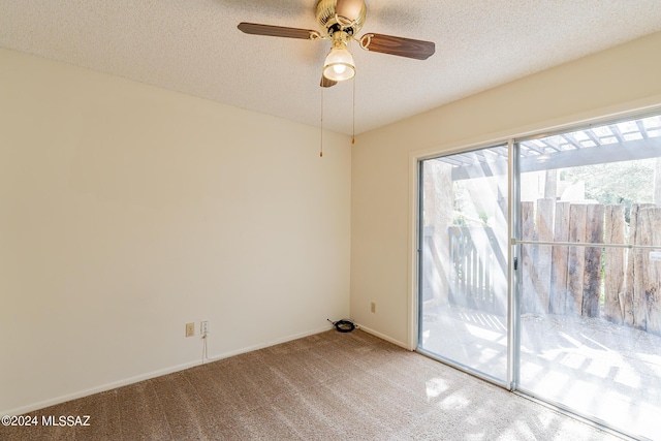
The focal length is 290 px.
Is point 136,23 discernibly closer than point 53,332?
Yes

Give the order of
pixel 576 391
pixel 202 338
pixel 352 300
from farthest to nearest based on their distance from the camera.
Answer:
pixel 352 300
pixel 202 338
pixel 576 391

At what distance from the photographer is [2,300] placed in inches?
76.2

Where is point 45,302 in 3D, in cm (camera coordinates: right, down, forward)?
(-206, 59, 206)

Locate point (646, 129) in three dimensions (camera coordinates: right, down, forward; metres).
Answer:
(2.01, -0.58, 1.82)

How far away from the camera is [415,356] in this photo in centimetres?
291

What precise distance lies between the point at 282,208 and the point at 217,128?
1.04 m

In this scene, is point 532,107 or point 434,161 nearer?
point 532,107

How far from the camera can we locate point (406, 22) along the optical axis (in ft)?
5.50

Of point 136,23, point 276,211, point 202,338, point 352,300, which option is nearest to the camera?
point 136,23

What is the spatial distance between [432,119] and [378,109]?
552 millimetres

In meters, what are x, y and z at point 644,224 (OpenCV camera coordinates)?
(1.99, 0.03, 1.80)

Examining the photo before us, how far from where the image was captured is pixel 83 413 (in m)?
1.98

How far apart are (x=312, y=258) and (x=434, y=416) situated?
1973mm

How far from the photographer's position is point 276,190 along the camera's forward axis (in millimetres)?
3176

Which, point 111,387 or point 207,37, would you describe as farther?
point 111,387

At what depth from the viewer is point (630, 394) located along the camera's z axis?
1.87 metres

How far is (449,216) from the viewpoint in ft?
9.40

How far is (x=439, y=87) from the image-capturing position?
2426 mm

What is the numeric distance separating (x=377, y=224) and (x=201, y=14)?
256 centimetres

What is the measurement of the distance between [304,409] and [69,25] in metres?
2.94

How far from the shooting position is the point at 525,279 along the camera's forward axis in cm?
232

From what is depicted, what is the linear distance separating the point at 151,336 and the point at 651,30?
13.6 feet
